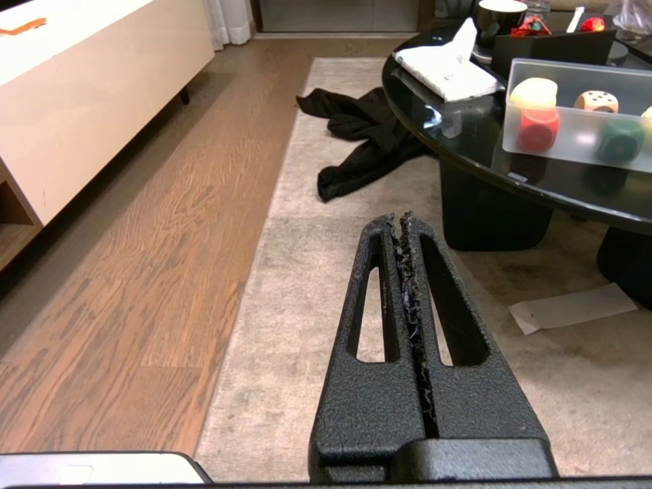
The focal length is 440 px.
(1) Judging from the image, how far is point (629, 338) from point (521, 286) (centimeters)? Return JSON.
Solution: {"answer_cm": 23.2}
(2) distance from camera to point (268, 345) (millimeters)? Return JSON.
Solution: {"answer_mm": 904}
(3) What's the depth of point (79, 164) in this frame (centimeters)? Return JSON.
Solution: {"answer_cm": 116.7}
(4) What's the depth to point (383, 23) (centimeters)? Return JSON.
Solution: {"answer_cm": 246.0}
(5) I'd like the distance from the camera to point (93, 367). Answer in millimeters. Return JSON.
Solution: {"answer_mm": 899}
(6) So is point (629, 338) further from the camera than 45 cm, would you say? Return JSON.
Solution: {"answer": true}
